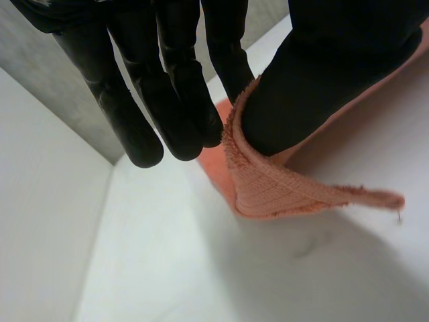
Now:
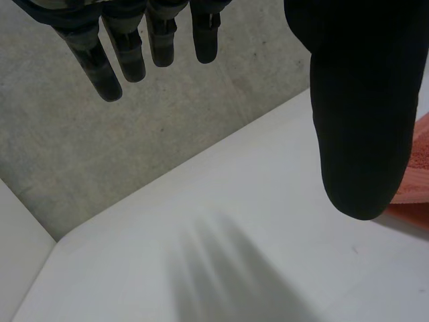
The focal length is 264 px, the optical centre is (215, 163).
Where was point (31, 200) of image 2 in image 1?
[83, 130]
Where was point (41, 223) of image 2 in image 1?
[97, 151]
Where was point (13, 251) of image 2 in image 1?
[83, 171]
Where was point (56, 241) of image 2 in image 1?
[113, 164]
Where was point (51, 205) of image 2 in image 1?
[101, 133]
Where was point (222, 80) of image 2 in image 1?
out of view
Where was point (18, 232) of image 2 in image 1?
[81, 157]
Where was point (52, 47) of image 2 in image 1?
out of view
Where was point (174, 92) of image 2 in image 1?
out of view
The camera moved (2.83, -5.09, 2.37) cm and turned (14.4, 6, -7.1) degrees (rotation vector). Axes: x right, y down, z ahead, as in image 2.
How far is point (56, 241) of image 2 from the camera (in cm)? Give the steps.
In image 1: (113, 164)
Lens distortion: small
Without the rotation = (113, 164) rotated by (-14.4, -6, 7.1) degrees = (73, 218)
Parallax in y = 218 - 241 = -23 px
Pixels from centre = 218 - 163 = 55 px
Depth = (focal length * move down - pixels from centre * move ahead) / parallax = (264 * (-5.09) - 55 * 2.37) / (-23) = (-1343.76 - 130.35) / (-23) = -1474.11 / (-23) = 64.1 cm
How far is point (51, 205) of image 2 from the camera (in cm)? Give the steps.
In image 1: (101, 133)
Lens distortion: small
Without the rotation = (101, 133) rotated by (-14.4, -6, 7.1) degrees = (68, 183)
Parallax in y = 183 - 205 = -22 px
Pixels from centre = 183 - 163 = 20 px
Depth = (focal length * move down - pixels from centre * move ahead) / parallax = (264 * (-5.09) - 20 * 2.37) / (-22) = (-1343.76 - 47.4) / (-22) = -1391.16 / (-22) = 63.2 cm
